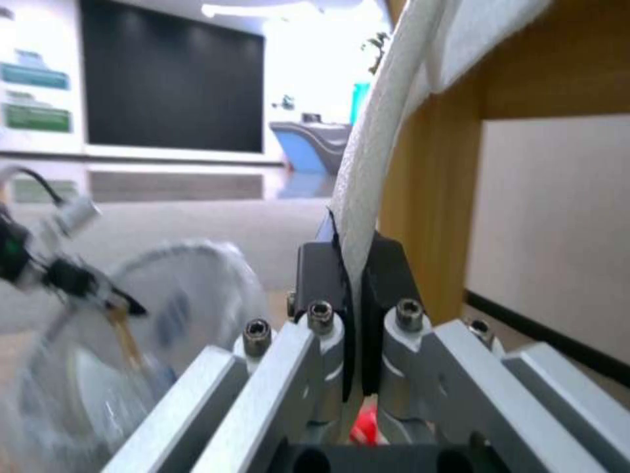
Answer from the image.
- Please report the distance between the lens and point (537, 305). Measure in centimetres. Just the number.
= 111.6
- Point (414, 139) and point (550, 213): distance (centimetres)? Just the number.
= 57.1
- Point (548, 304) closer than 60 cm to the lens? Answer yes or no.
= No
